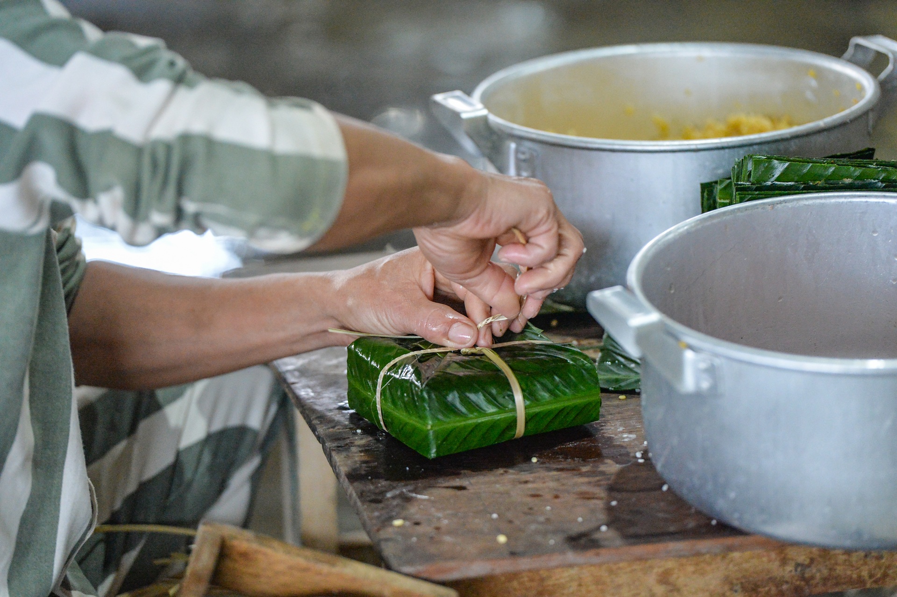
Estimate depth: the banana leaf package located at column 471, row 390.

about 100.3 centimetres

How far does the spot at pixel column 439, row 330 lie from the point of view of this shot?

about 106.7 centimetres

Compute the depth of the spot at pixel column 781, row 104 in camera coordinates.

about 134.4 centimetres

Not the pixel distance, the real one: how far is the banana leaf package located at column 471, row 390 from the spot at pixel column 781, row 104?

about 54.9 centimetres

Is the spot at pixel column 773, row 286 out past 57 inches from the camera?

no

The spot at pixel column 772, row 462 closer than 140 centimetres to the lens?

yes

